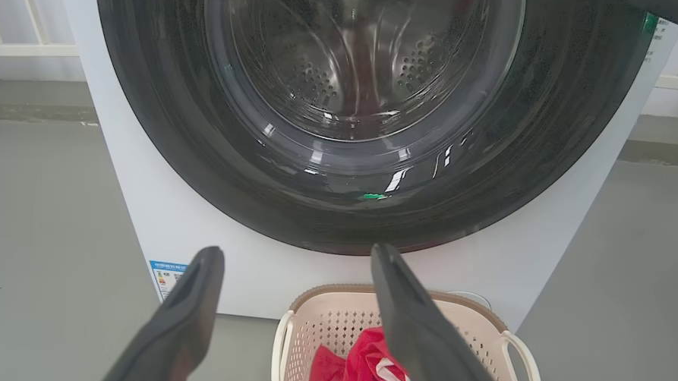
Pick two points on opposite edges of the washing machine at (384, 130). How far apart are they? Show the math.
Real size ≈ 60.7 cm
Opposite edges: (102, 130), (629, 130)
Apparent size = 629 − 102 = 527 px
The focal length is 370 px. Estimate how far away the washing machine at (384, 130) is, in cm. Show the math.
Distance = focal length × real size / apparent size = 370 × 60.7 / 527 = 42.6 cm
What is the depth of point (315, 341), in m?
0.598
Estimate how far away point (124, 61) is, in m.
0.372
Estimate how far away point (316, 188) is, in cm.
45.3
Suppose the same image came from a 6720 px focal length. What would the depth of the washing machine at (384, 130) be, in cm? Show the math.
Distance = focal length × real size / apparent size = 6720 × 60.7 / 527 = 774.0 cm
